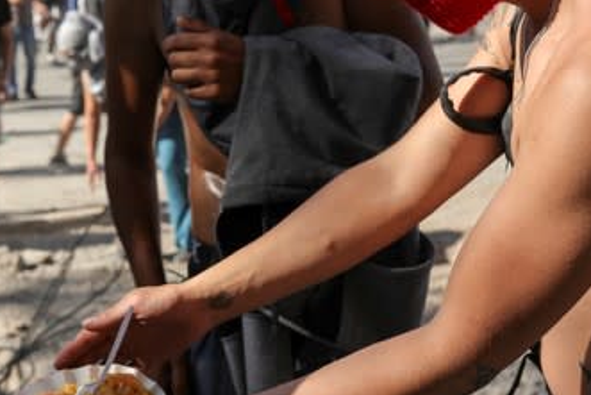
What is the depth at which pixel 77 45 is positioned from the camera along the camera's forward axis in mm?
11241

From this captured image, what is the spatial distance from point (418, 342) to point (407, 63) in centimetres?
104

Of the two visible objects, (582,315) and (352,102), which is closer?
(582,315)

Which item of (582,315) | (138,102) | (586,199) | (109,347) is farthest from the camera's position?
(138,102)

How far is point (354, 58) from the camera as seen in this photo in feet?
9.04

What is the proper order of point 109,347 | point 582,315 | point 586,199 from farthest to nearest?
1. point 109,347
2. point 582,315
3. point 586,199

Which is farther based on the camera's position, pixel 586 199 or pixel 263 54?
pixel 263 54

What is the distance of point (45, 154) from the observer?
12.9m

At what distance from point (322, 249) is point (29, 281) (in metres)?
5.50

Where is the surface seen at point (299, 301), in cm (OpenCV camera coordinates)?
(1, 21, 274)

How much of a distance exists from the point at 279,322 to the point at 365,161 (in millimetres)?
393

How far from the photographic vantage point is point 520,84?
6.61ft

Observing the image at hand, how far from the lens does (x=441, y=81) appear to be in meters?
2.89

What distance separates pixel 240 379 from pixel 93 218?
6212 mm

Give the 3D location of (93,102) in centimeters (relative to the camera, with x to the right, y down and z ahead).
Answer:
(-166, -78, 1091)

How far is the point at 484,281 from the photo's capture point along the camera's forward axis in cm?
178

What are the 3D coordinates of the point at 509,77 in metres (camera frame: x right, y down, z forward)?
(0.34, -0.19, 2.18)

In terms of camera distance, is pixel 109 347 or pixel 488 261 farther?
pixel 109 347

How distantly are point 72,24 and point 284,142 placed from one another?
8.98 metres

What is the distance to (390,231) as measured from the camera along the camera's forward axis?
7.87 feet

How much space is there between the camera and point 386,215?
2371mm

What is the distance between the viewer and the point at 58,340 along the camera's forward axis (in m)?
6.46

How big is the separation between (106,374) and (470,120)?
0.76 meters
